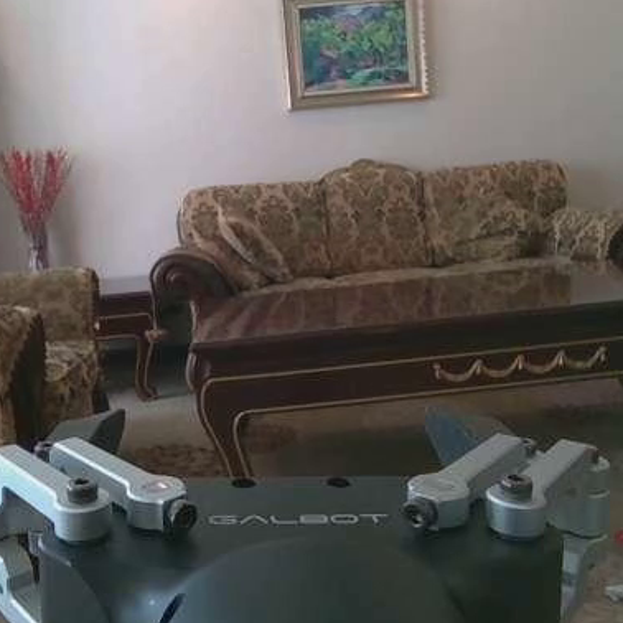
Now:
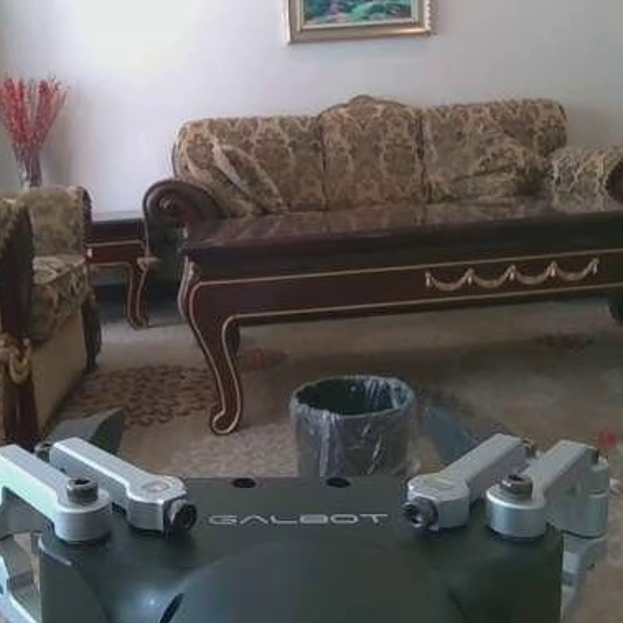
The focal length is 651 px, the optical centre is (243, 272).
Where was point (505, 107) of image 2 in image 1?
[504, 170]
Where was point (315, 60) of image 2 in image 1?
[316, 125]
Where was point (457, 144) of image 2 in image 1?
[458, 207]
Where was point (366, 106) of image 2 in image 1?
[368, 170]
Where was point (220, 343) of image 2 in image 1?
[231, 437]
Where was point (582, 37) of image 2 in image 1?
[577, 97]
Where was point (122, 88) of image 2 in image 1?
[127, 156]
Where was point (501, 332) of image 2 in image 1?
[510, 403]
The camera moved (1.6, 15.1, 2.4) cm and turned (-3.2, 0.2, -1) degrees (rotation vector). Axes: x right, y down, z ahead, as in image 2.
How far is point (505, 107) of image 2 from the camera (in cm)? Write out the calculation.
In image 1: (504, 170)
Lens distortion: small
Without the rotation = (504, 170) rotated by (3.2, -0.2, 1) degrees = (506, 137)
Parallax in y = 137 − 107 = 30 px
Pixels from centre = 137 − 272 = -135 px
Depth = (focal length × move down − pixels from centre × move ahead) / parallax = (651 × 15.1 − (-135) × 2.4) / 30 = (9830.1 − (-324)) / 30 = 10154.1 / 30 = 338.5 cm
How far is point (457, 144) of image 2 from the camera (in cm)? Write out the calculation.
In image 1: (458, 207)
Lens distortion: small
Without the rotation = (458, 207) rotated by (3.2, -0.2, 1) degrees = (458, 174)
Parallax in y = 174 − 144 = 30 px
Pixels from centre = 174 − 272 = -98 px
Depth = (focal length × move down − pixels from centre × move ahead) / parallax = (651 × 15.1 − (-98) × 2.4) / 30 = (9830.1 − (-235.2)) / 30 = 10065.3 / 30 = 335.5 cm
